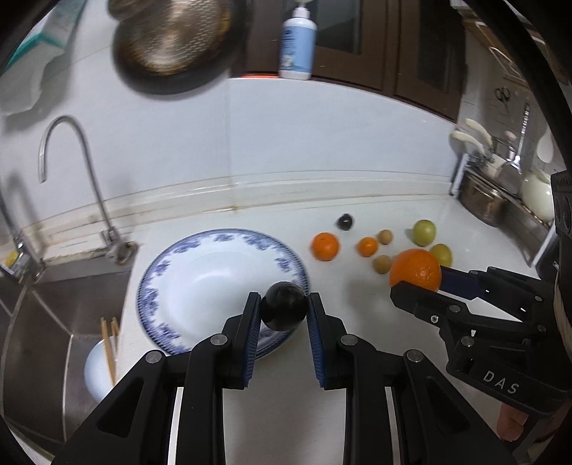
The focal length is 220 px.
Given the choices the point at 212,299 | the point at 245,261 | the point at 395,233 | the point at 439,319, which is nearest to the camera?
the point at 439,319

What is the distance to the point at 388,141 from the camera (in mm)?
432

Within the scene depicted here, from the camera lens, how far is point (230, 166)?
378mm

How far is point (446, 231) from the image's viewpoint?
409mm

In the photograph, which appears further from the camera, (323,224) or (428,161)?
(428,161)

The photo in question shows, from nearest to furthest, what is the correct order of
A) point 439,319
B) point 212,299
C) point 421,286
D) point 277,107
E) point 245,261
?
point 439,319, point 421,286, point 212,299, point 245,261, point 277,107

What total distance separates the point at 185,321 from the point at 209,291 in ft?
0.17

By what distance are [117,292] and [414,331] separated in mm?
415

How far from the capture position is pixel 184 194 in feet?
1.22

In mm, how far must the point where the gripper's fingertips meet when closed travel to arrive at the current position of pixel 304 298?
18

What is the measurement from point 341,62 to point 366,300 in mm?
476

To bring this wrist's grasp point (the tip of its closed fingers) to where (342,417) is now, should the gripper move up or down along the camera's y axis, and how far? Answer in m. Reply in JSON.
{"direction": "down", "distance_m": 0.126}

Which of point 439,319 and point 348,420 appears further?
point 439,319

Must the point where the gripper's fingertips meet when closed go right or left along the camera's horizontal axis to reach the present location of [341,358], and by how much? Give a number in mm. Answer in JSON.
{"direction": "right", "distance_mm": 22}

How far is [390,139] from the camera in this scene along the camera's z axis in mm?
430

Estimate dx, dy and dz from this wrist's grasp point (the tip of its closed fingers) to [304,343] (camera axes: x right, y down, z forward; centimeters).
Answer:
(2.3, 7.1, 8.4)

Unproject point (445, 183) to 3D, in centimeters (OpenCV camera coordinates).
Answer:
(53.6, -19.8, 56.2)

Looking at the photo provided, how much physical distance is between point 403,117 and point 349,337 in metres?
0.53

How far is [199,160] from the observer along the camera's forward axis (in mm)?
351

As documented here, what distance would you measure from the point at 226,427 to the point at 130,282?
234 mm

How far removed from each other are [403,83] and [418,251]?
1.780ft

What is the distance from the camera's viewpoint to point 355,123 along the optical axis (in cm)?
38.7

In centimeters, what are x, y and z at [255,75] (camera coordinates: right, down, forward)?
(-5.3, -31.4, 32.1)

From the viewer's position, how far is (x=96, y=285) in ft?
0.85

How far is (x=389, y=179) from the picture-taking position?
490 millimetres

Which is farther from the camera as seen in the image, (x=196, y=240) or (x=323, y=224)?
(x=323, y=224)

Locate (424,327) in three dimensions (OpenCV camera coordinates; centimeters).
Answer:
(18.1, 10.8, 22.5)
